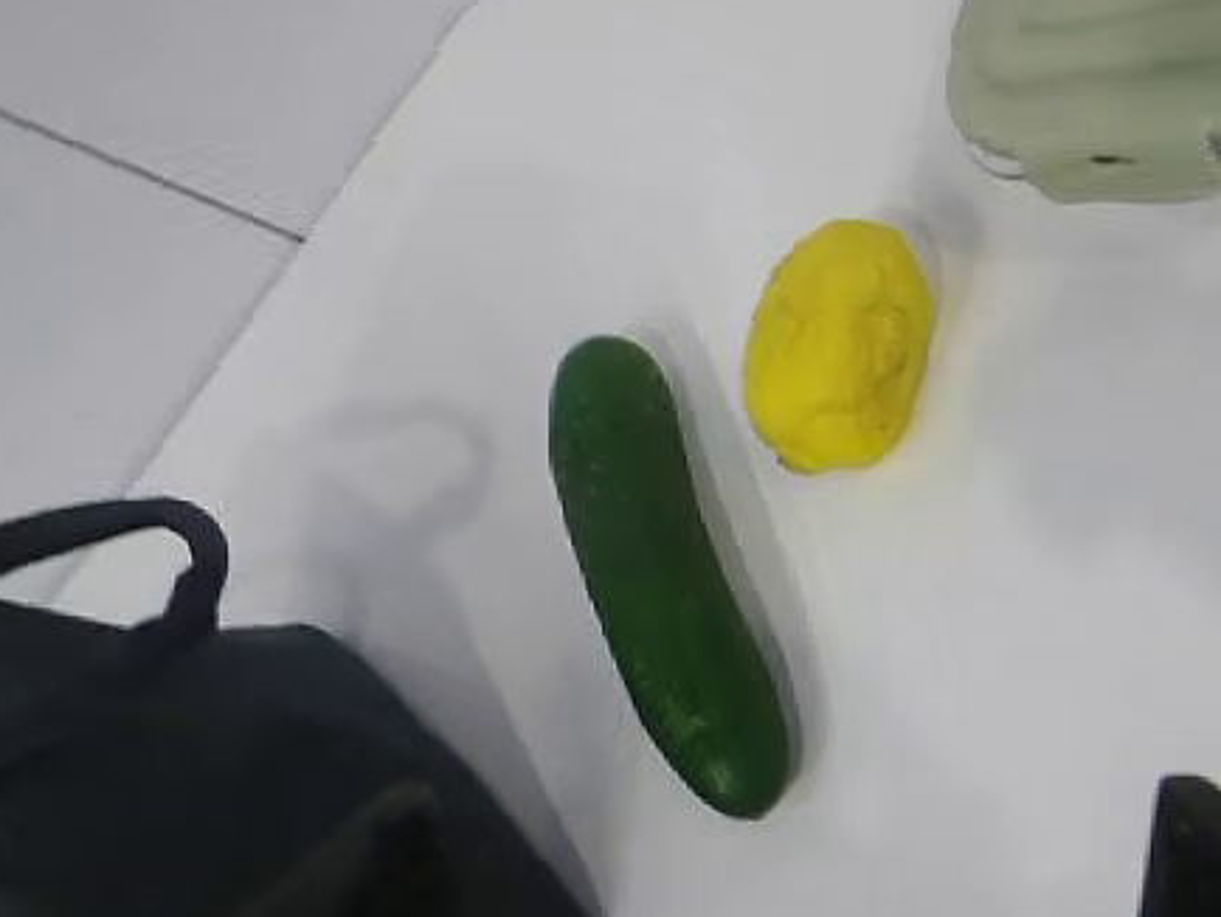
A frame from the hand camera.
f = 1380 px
<question>Assuming x increases rightward, does the bumpy yellow lemon have a smaller x-coordinate than the image's centre pixel?</question>
<answer>no</answer>
<question>Which border of the image, right or left, is farther from the bumpy yellow lemon?</question>
<answer>left</answer>
